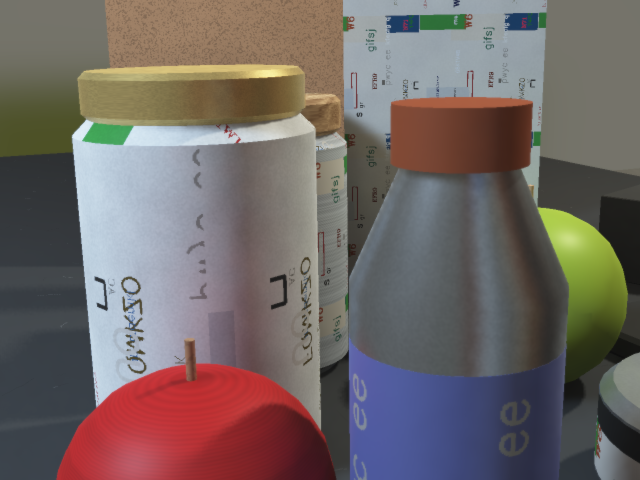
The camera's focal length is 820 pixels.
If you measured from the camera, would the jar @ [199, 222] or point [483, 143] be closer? point [483, 143]
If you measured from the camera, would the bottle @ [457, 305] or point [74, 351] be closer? the bottle @ [457, 305]
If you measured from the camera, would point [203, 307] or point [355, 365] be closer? point [355, 365]
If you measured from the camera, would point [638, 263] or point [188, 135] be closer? point [188, 135]
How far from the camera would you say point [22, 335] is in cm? about 41.6 cm
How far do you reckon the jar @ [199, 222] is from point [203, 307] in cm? about 2.6 cm
